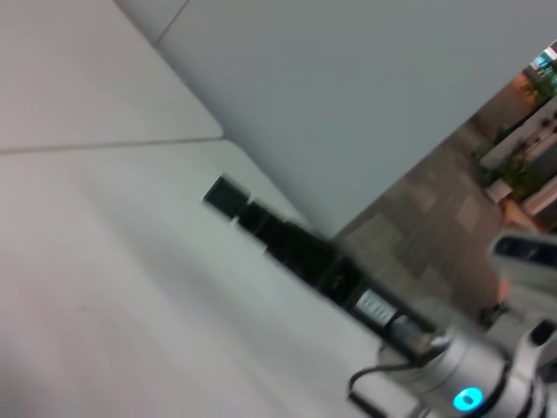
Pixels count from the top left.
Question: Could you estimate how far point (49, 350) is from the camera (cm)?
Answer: roughly 32.2 cm

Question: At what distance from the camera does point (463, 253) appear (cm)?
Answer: roughly 346.6 cm

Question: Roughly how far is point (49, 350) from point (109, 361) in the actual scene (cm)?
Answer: roughly 3.9 cm

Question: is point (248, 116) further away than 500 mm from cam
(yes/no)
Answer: yes

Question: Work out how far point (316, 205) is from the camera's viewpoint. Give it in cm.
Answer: roughly 71.8 cm

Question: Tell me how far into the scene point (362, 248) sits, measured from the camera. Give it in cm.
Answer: roughly 242.5 cm

